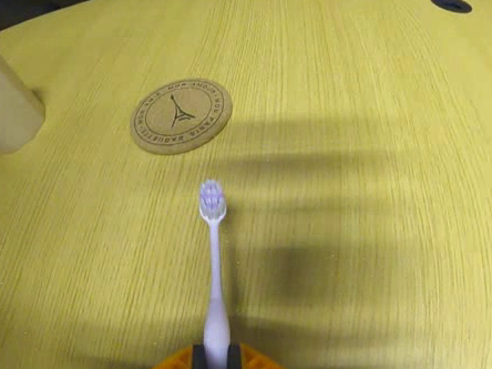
- Looking at the picture, what's the actual width of the round coaster at <183, 112>? Answer in meters. Number only.
= 0.091
- I'd like to know the distance between the round coaster at <183, 112> and the toothbrush at <213, 197>. Answer in meters. Number only.
= 0.137
- Which has the larger depth value, the toothbrush at <213, 197> or the round coaster at <183, 112>?
= round coaster
